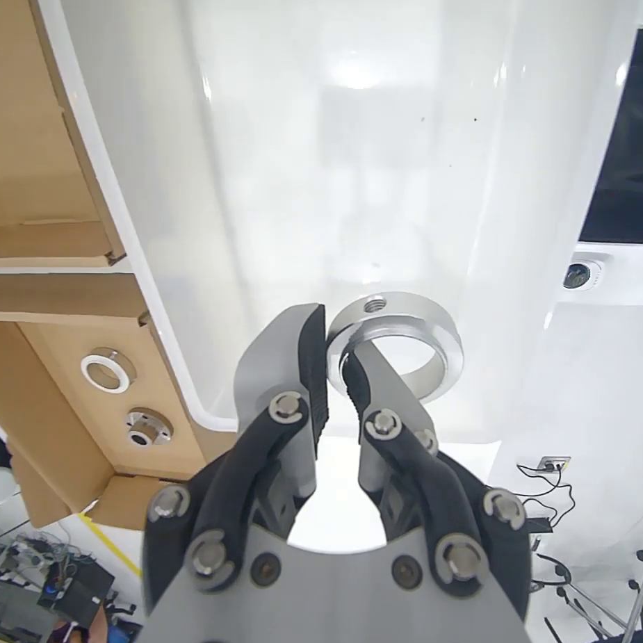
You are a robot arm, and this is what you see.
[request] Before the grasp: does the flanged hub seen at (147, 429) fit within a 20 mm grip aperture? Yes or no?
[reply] no
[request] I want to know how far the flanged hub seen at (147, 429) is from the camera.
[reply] approx. 0.365 m
